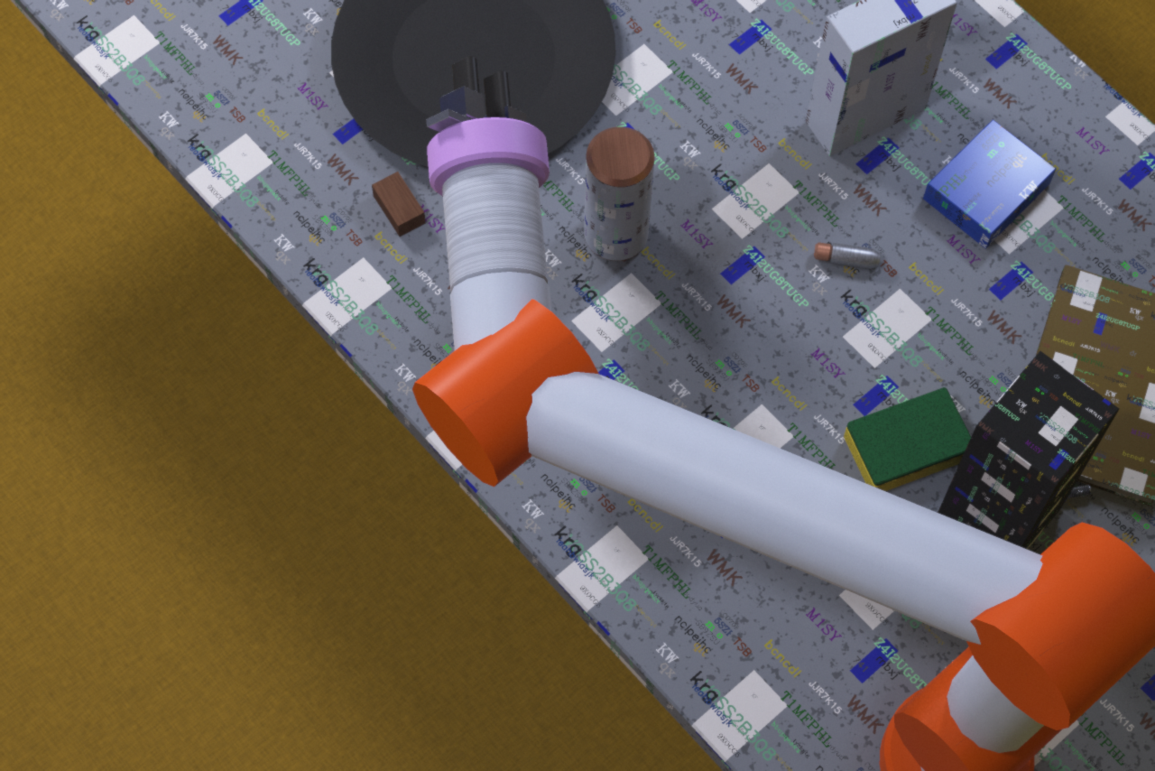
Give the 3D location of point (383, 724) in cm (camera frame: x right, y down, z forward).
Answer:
(-20.3, 35.4, 234.3)

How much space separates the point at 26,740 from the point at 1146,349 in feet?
4.015

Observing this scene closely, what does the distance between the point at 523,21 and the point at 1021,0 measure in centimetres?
98.4

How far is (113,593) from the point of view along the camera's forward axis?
239.8cm

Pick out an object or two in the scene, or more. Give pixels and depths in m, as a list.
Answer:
- sponge (908, 440): 1.753 m
- plate (428, 36): 1.925 m

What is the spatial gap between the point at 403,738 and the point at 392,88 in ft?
2.483

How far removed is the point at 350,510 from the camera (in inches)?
96.00

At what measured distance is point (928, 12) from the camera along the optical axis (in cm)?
175.3

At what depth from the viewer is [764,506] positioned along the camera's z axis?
136.1 centimetres

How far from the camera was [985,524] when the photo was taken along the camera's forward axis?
1.684 m

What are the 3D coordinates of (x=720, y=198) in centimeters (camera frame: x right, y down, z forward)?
(11.9, -15.6, 186.9)

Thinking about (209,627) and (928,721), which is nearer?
(928,721)

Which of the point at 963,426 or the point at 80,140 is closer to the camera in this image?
the point at 963,426

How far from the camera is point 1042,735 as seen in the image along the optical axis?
60.30 inches

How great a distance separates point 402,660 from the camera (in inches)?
93.35

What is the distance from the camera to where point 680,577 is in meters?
1.735

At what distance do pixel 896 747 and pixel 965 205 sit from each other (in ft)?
1.516

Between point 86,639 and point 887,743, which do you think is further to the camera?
point 86,639
